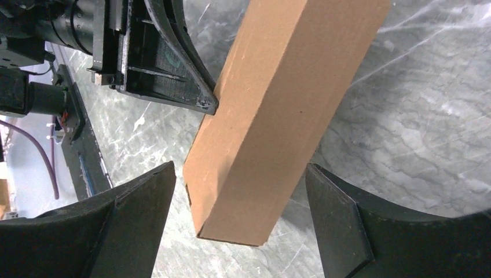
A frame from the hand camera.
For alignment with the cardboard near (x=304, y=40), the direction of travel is right.
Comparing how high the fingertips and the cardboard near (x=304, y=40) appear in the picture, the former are lower.
